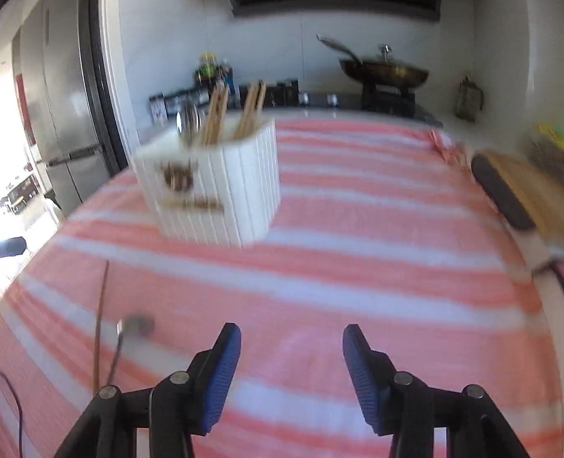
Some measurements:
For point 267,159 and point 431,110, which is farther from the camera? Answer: Point 431,110 is the more distant one.
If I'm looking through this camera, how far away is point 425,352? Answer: The camera is 0.176 m from point 425,352.
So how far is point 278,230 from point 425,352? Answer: About 0.222 m, straight-line.
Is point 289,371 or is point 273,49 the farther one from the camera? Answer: Looks like point 273,49.
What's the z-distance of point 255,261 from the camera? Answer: Looks like 0.284 m.
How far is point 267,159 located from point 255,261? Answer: Around 0.120 m.
